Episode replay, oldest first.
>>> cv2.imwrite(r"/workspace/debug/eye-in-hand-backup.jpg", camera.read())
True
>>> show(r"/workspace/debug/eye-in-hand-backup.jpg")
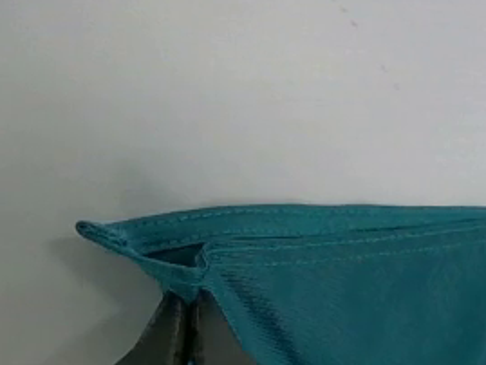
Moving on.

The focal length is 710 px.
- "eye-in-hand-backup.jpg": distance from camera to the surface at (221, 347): 11.2 cm.
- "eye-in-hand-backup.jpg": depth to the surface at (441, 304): 20.9 cm.
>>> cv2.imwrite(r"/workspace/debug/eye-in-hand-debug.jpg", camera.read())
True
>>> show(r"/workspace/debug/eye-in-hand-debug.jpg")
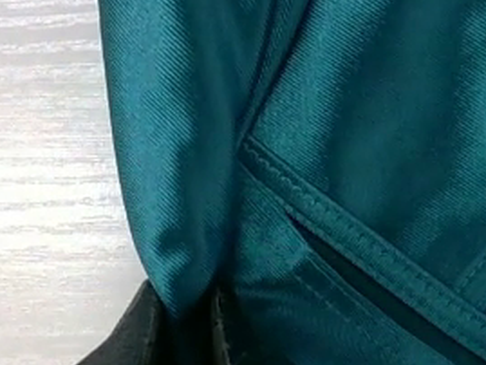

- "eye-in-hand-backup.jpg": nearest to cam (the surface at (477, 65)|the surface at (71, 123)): The surface at (71, 123).
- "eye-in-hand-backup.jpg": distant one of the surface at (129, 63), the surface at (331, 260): The surface at (331, 260).
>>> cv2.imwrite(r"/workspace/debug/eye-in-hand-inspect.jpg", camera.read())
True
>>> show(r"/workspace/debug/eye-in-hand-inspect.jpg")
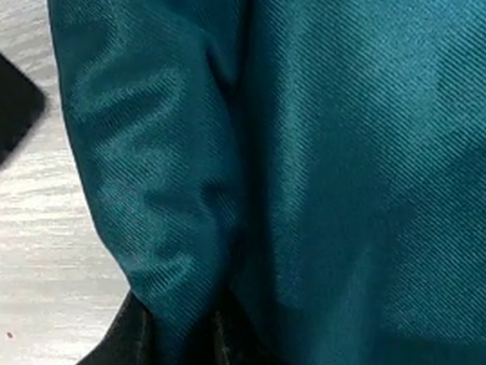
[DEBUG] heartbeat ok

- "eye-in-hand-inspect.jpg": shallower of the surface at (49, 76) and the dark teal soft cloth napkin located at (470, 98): The dark teal soft cloth napkin located at (470, 98).
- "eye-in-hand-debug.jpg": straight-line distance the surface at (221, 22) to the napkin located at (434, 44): 4.3 cm.
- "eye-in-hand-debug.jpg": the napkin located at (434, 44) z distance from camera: 14.3 cm.
